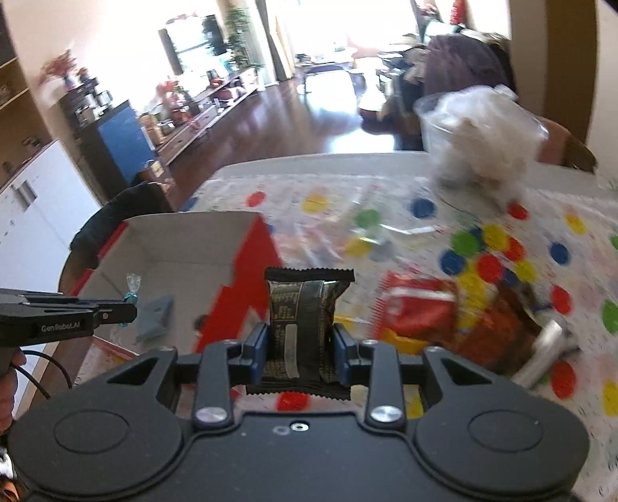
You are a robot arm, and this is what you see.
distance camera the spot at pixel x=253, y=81 I'd say 375.0 centimetres.
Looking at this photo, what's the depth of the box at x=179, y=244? 45.7 centimetres.
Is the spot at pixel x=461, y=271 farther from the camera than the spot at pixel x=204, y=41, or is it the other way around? The spot at pixel x=204, y=41, it's more distant.
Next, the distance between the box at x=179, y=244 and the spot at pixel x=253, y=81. Looks like 414.7 centimetres.
